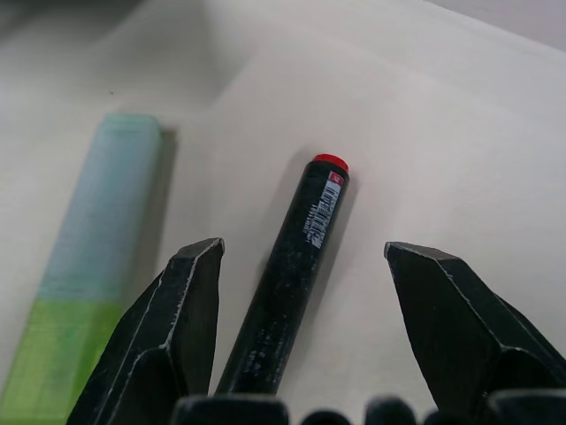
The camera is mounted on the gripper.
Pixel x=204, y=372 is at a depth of 0.072 metres.
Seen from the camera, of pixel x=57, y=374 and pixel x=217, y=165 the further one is pixel x=217, y=165.
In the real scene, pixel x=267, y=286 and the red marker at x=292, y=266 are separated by 0.012 metres, point to point.
